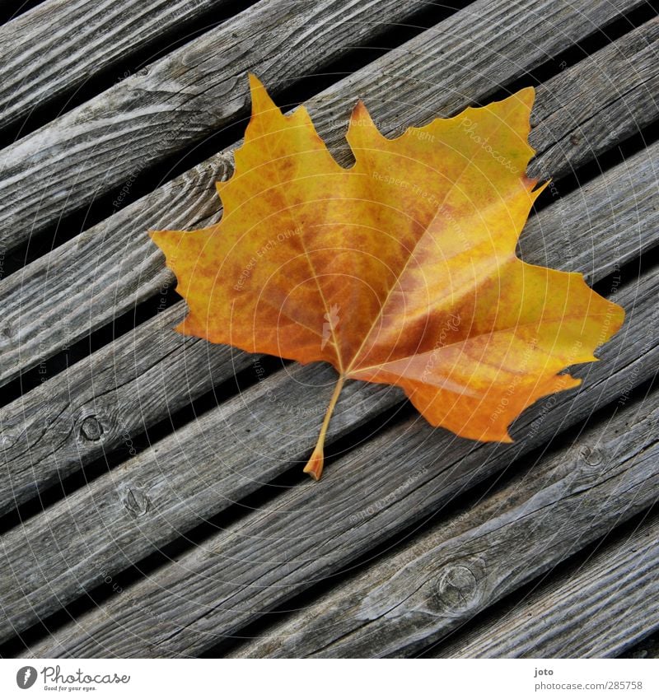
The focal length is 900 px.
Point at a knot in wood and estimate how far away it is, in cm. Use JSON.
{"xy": [455, 589], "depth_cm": 36.9}
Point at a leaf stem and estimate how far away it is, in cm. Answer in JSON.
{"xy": [320, 445], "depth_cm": 36.7}
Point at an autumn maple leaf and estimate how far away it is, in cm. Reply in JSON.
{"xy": [391, 263], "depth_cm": 34.9}
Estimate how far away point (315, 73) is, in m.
0.374
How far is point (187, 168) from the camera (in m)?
0.377
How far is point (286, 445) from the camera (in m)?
0.373
